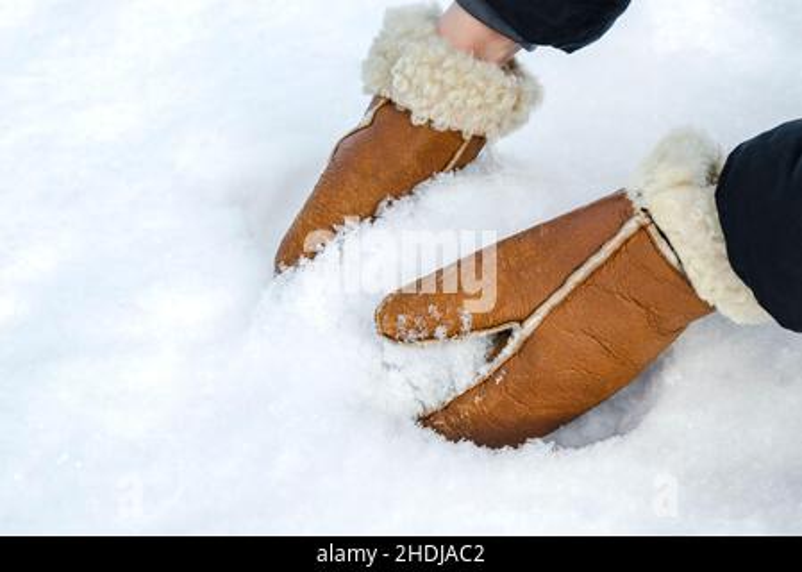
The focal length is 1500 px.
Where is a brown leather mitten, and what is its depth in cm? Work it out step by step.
Pixel: (584, 301)
Endpoints: (424, 419), (713, 211)
Span in pixels = sqrt((713 - 424)^2 + (419 - 211)^2) = 356 px
True span: about 25.3 cm
Distance = focal length * true span / span in pixels = 1500 * 25.3 / 356 = 106.6 cm
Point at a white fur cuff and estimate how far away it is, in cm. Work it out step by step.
Pixel: (695, 220)
Endpoints: (663, 140), (736, 322)
Span in pixels = sqrt((736 - 663)^2 + (322 - 140)^2) = 196 px
True span: about 13.3 cm
Distance = focal length * true span / span in pixels = 1500 * 13.3 / 196 = 101.8 cm
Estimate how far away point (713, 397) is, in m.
1.10
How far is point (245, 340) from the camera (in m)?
1.18
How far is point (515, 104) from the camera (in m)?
1.19
